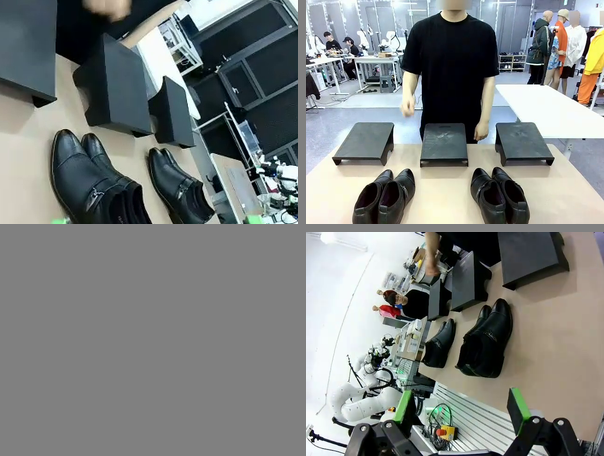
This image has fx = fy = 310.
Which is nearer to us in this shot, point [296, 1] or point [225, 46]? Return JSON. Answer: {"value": "point [296, 1]"}
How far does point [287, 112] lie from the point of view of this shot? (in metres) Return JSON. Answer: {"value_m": 4.80}
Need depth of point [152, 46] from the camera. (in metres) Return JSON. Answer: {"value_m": 1.74}
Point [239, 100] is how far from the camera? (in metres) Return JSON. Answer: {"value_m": 5.29}
